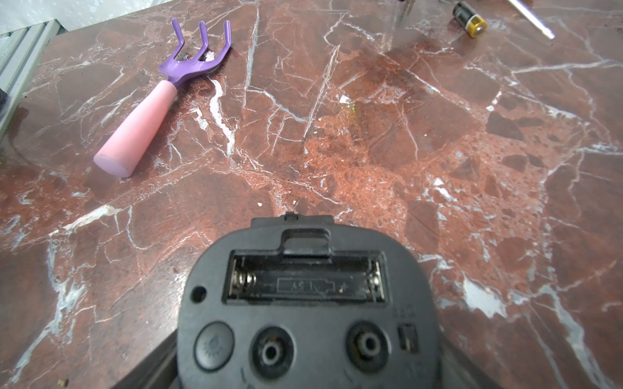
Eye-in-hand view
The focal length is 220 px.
Input: If the gripper's fingertips can go 10 centimeters, is the pink handle too far away to reach in a straight line?
Output: yes
Input: So if the pink handle near (117, 157) were to go to where the battery near (470, 20) is, what's that move in the camera's left/right, up/down and forward/back? Give it in cm. Roughly is fine.
Output: right 32, up 15 and forward 6
